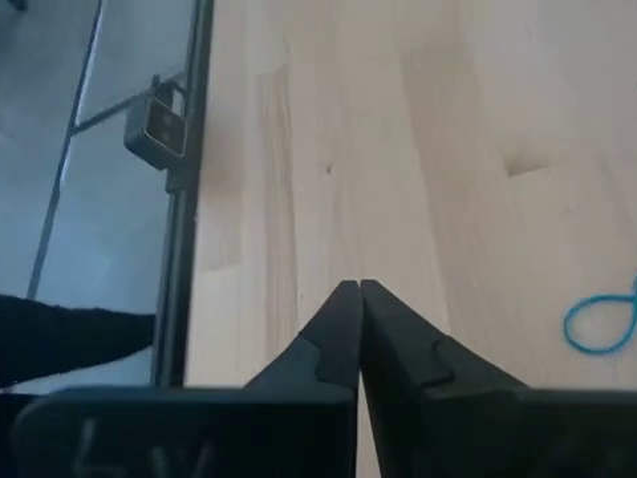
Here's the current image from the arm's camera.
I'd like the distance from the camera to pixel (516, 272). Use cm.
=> 22.8 centimetres, roughly.
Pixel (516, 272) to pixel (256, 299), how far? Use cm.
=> Straight line: 16.5 centimetres.
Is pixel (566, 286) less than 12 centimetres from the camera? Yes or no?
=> No.
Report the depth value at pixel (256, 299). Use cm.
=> I'd say 29.8 centimetres.
